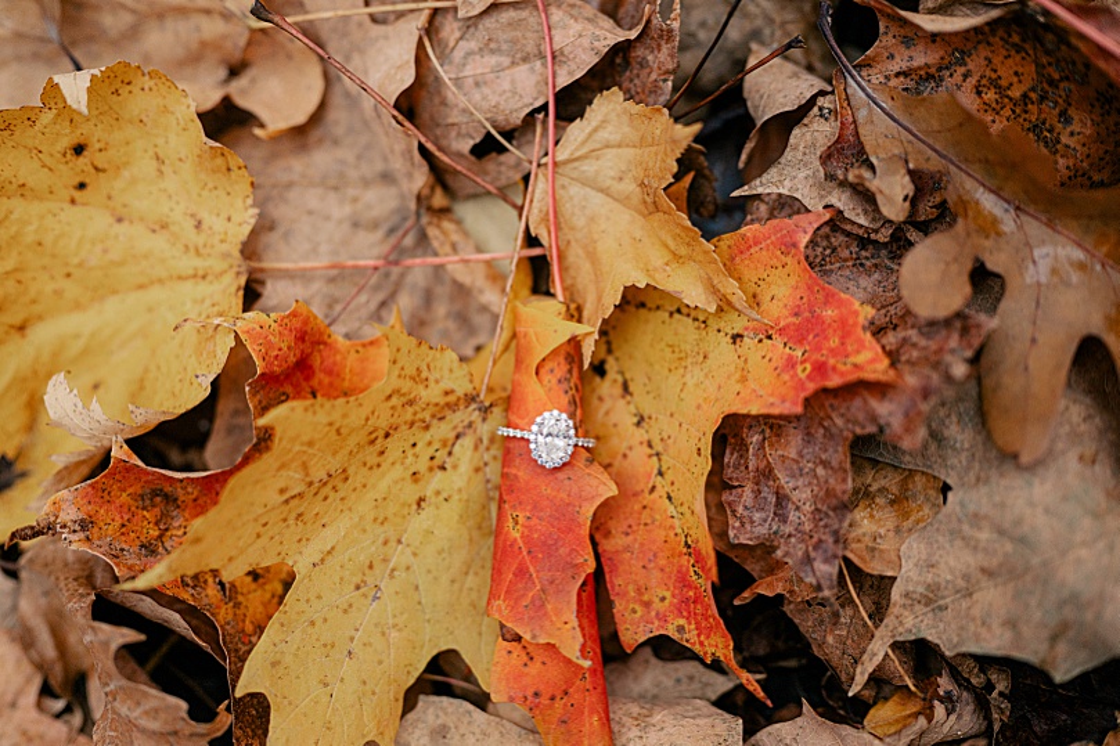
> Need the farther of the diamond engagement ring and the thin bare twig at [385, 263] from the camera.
thin bare twig
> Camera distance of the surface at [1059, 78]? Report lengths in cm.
18
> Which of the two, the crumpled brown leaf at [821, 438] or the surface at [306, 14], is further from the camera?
surface at [306, 14]
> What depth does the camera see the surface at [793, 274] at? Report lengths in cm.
17
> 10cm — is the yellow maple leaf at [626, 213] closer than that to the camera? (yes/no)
No
